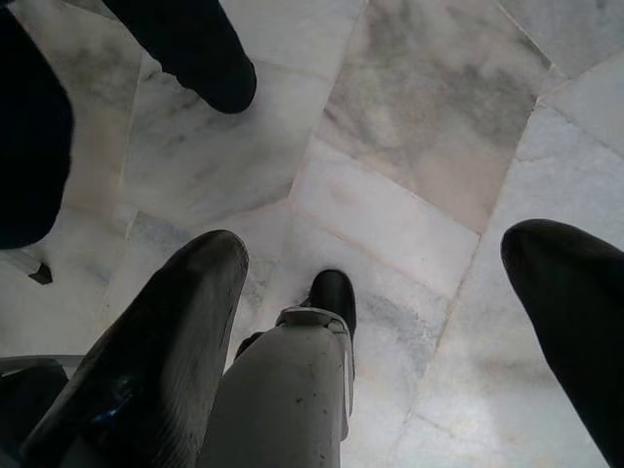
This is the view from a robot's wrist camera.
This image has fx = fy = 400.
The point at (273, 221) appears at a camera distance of 60.0 cm.
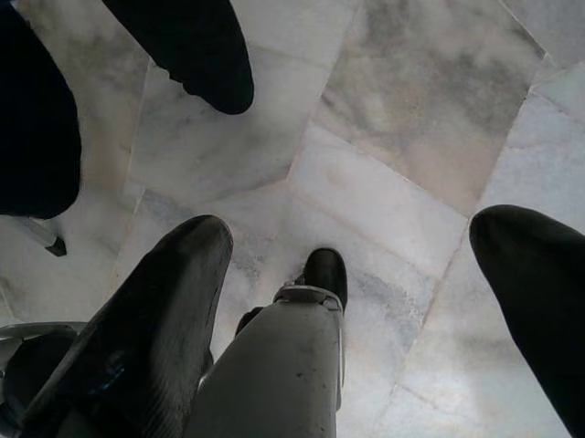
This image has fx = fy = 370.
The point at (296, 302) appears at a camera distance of 30.1 cm.
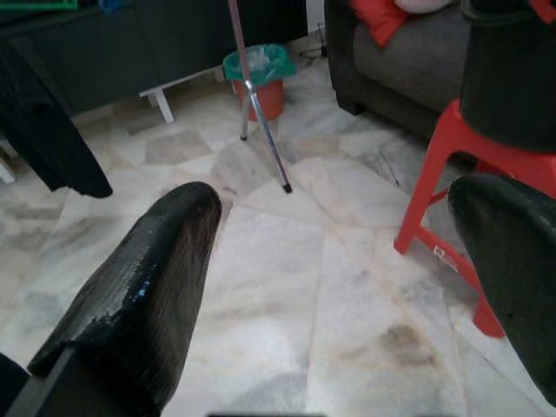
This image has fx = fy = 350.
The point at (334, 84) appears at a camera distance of 131.7 cm.
